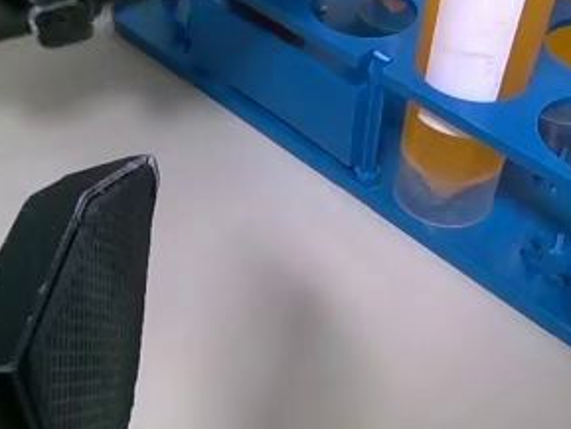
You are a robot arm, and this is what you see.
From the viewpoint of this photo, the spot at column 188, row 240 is 20.3 cm away.
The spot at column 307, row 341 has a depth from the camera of 18.4 cm.
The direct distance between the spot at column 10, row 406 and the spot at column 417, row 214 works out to 15.3 cm.
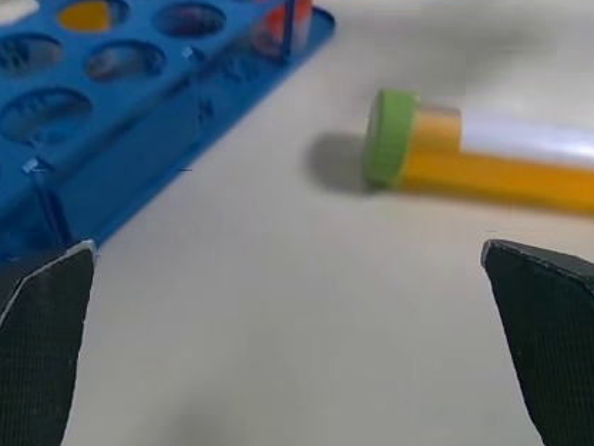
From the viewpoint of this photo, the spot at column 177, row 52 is 19.3 cm away.
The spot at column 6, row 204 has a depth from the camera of 14.2 cm.
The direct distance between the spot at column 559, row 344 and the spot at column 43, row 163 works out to 13.4 cm.
